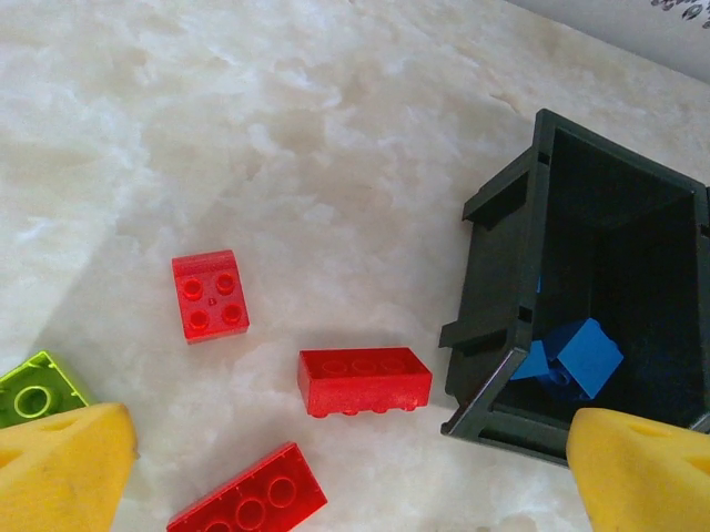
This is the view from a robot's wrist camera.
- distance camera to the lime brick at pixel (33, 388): 186 millimetres
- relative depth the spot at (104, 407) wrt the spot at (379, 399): -132 millimetres
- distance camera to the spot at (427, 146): 313 millimetres
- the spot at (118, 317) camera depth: 223 millimetres
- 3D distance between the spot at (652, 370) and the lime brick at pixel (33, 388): 314 millimetres
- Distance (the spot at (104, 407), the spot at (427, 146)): 276 millimetres
